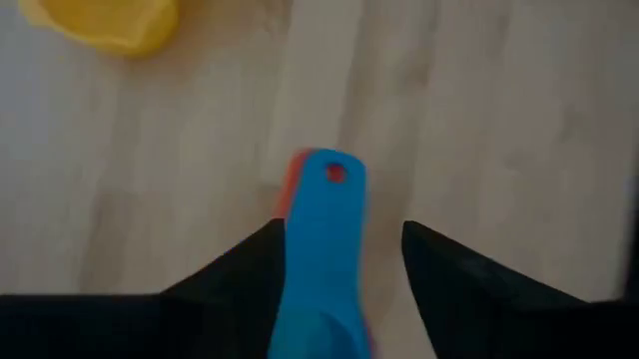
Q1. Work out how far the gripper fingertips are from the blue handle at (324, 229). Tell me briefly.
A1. The gap between the jaw tips and the blue handle at (324, 229) is about 0.025 m.

